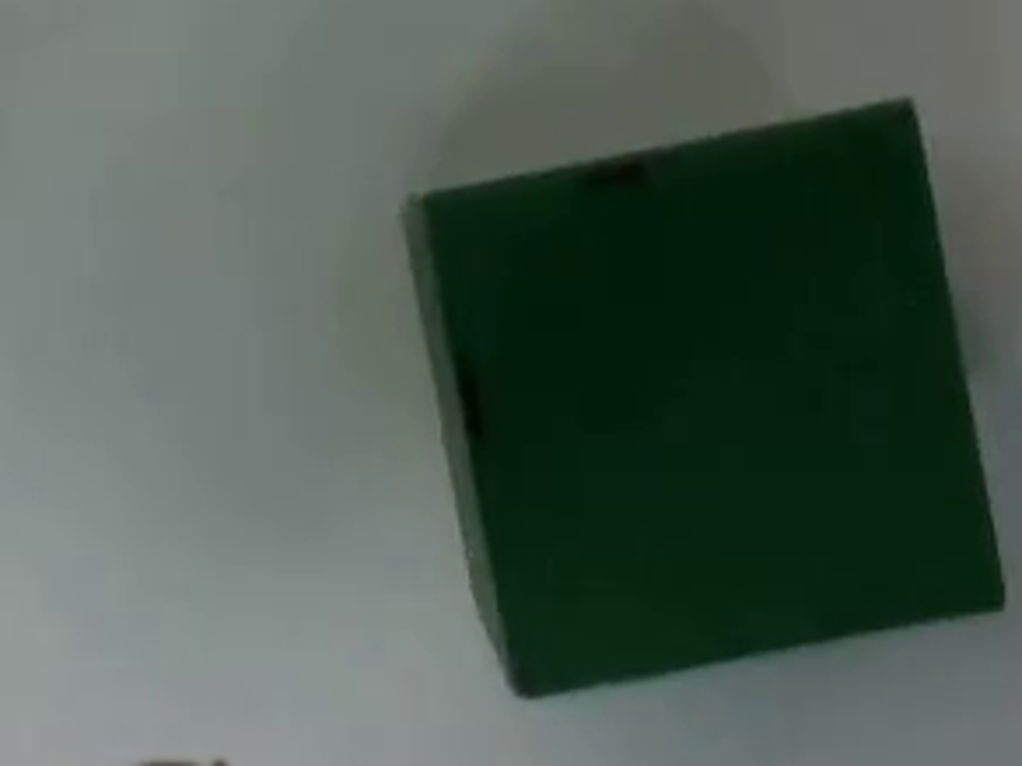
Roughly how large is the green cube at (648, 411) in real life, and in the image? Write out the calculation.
True size ≈ 5.0 cm
Edge pixels: (451, 448), (960, 354)
Size in the image = √((960 − 451)² + (448 − 354)²) = 518 px
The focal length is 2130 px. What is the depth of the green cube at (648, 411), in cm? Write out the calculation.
Distance from the camera = focal length × true size / size in the image = 2130 × 5.0 / 518 = 20.6 cm
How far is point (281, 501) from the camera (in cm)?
25.4
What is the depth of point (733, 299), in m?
0.207
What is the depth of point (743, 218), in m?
0.207
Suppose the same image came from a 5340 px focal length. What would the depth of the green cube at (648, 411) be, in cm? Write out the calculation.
Distance from the camera = focal length × true size / size in the image = 5340 × 5.0 / 518 = 51.5 cm
